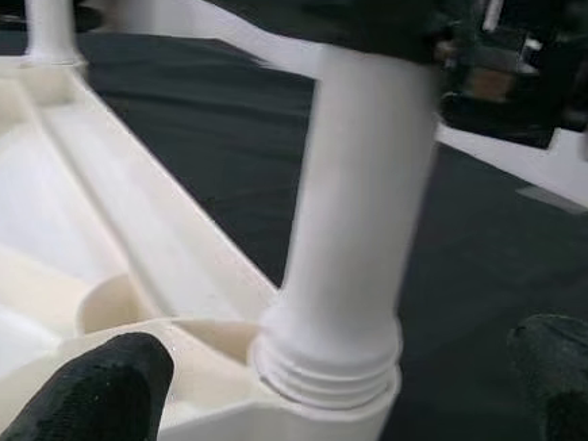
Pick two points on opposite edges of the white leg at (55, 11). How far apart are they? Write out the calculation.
True span ≈ 4.3 cm
Endpoints: (27, 13), (71, 11)
Span in the image = √((71 − 27)² + (13 − 11)²) = 44 px
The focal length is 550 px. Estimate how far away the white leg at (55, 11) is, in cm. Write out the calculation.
Distance = focal length × true span / span in the image = 550 × 4.3 / 44 = 53.8 cm
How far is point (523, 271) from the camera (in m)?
0.400
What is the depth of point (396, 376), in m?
0.213
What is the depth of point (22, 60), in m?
0.562
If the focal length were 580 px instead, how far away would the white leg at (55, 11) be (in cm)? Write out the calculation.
Distance = focal length × true span / span in the image = 580 × 4.3 / 44 = 56.7 cm
